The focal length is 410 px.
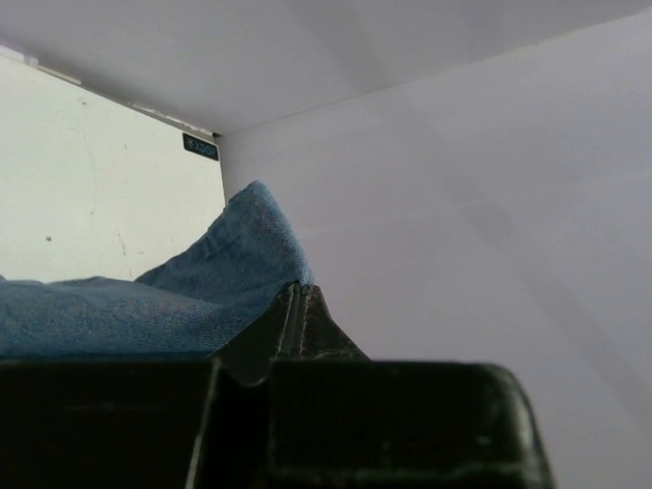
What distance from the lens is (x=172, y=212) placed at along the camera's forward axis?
0.699 m

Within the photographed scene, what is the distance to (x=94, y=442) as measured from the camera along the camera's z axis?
0.030 metres

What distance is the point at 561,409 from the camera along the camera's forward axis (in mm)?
677

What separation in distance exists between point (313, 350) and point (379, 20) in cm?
57.5

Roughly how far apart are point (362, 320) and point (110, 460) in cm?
78.5

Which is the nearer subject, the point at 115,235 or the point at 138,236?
the point at 115,235

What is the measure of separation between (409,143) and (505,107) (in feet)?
0.558

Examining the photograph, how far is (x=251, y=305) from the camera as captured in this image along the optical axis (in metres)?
0.169

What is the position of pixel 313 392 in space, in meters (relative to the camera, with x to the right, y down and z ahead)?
(-0.001, 0.012, 0.033)

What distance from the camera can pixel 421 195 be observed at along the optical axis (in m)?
0.757

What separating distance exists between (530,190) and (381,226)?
0.857 feet

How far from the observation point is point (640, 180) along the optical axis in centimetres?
63.5

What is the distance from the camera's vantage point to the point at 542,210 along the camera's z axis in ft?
2.249

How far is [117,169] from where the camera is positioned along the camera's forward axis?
0.599 meters

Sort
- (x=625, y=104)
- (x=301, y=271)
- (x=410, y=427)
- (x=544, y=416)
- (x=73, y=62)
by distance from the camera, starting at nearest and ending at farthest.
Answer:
1. (x=410, y=427)
2. (x=301, y=271)
3. (x=73, y=62)
4. (x=625, y=104)
5. (x=544, y=416)

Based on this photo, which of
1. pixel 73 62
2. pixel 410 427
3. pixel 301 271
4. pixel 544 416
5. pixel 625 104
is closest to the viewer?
pixel 410 427

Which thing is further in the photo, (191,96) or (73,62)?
(191,96)

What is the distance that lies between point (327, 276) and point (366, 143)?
27.2cm

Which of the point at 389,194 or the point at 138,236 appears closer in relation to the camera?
the point at 138,236

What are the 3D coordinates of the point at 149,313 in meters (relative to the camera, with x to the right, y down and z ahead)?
(-0.081, 0.032, 0.185)

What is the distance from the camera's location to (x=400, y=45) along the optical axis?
62.5cm

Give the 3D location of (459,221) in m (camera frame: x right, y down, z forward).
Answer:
(0.239, -0.042, 0.734)

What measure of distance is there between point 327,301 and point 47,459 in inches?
31.47
